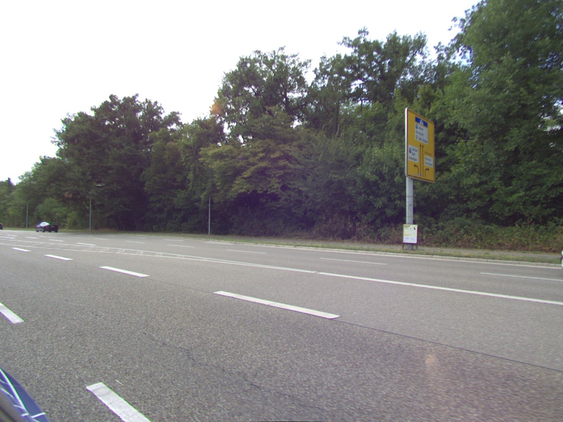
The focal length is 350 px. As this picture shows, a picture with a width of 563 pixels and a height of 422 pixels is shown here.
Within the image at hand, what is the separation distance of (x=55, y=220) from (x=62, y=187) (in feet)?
117

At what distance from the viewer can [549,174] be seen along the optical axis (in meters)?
17.6

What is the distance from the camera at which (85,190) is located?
4229 centimetres

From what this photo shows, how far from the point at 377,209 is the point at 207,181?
19053 millimetres

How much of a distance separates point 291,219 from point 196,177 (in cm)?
1207

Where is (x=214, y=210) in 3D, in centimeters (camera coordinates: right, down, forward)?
(-734, -7, 3862)

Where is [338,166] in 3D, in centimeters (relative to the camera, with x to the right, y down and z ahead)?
(407, -310, 2496)

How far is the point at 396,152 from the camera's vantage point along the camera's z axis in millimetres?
22341

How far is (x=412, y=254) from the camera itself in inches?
584

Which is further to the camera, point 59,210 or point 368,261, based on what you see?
point 59,210

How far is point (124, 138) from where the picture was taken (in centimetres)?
4543

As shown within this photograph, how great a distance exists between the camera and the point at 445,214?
21.1 meters

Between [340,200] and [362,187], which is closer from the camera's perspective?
[362,187]

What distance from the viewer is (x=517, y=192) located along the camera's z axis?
1849cm

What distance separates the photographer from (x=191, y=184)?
139 ft

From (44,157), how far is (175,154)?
3639 centimetres

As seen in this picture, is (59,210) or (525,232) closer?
(525,232)

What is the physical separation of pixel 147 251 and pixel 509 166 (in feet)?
70.5

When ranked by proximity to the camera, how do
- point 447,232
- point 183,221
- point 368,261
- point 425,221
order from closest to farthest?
1. point 368,261
2. point 447,232
3. point 425,221
4. point 183,221

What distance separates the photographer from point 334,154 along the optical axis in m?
23.5

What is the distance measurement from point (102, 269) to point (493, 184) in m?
19.4

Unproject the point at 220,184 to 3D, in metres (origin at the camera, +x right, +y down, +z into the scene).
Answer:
(-5.13, -2.20, 29.89)

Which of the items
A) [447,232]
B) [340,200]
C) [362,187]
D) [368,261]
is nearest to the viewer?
[368,261]
